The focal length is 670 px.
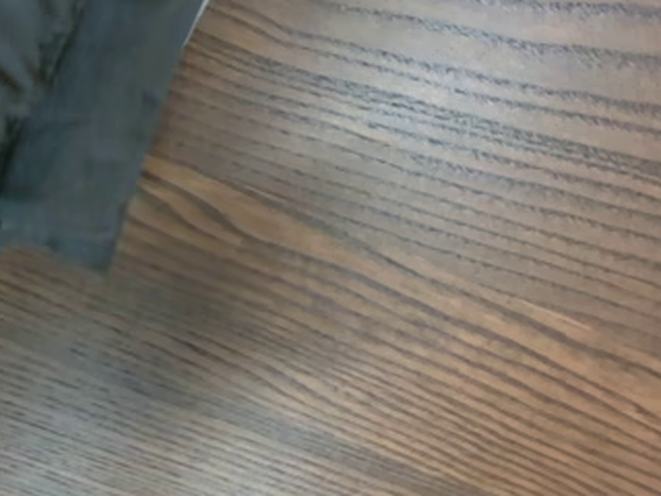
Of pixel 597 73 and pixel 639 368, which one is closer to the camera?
pixel 597 73

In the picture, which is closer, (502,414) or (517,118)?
(517,118)

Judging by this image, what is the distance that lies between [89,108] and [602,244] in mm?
173

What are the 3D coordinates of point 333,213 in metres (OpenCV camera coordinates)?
(0.001, -0.011, 0.222)

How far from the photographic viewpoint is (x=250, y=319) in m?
0.227

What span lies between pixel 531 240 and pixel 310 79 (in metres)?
0.091

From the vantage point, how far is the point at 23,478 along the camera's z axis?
0.754 feet

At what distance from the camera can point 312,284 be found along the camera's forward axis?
8.91 inches

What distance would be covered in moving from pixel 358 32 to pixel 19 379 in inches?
6.32

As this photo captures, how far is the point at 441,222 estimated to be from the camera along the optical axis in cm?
22.7

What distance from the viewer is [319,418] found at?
0.238 meters

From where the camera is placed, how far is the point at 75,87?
0.145 metres

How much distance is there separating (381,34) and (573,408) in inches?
5.85

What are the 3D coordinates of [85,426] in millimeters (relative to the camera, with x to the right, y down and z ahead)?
(-87, 63, 228)

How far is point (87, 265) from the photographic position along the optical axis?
0.177 meters

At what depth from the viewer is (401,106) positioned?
0.217 m

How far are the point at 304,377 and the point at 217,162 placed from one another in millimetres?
80

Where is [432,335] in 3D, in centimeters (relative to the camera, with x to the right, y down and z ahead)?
(3.5, 3.1, 23.6)

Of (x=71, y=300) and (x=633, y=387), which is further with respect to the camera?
(x=633, y=387)

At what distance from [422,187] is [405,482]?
110 mm

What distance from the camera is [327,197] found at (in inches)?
8.68
